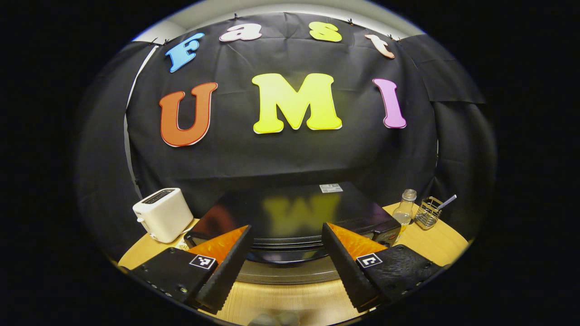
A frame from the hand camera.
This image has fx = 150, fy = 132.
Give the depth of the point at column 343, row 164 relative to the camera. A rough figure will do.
50 centimeters, roughly.

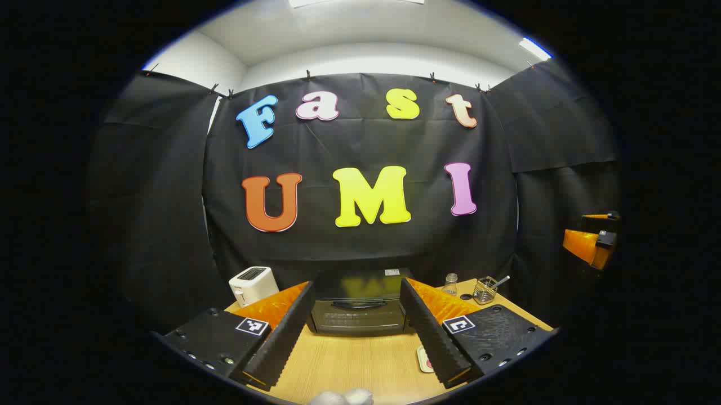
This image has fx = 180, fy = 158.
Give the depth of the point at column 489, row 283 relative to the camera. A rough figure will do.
47 centimeters, roughly.

